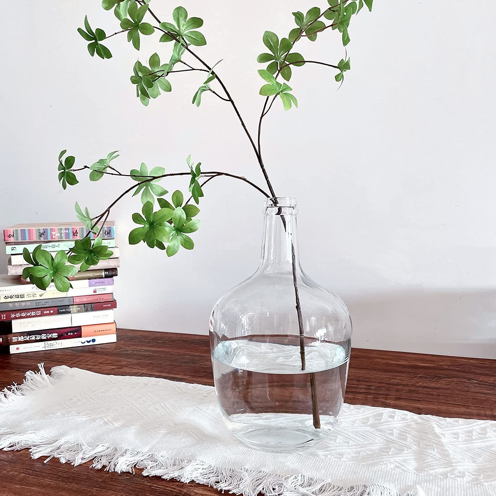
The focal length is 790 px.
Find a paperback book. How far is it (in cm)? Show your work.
Position in the image: (54, 232)
Edges: (3, 234), (114, 230)
Apparent span = √((114 - 3)² + (234 - 230)²) = 111 px
Actual span ≈ 20.5 cm
Distance from the camera = focal length · actual span / apparent span = 790 · 20.5 / 111 = 145.9 cm
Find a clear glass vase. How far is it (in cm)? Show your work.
Position in the image: (280, 347)
Edges: (280, 198), (280, 450)
Apparent span = 450 - 198 = 252 px
Actual span ≈ 29.8 cm
Distance from the camera = focal length · actual span / apparent span = 790 · 29.8 / 252 = 93.4 cm
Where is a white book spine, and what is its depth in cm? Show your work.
Position in the image: (22, 262)
Edges: (10, 260), (119, 252)
Apparent span = √((119 - 10)² + (260 - 252)²) = 109 px
Actual span ≈ 19.8 cm
Distance from the camera = focal length · actual span / apparent span = 790 · 19.8 / 109 = 143.5 cm
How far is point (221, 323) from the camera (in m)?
0.95
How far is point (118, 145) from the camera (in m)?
1.59
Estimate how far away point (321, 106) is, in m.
1.43
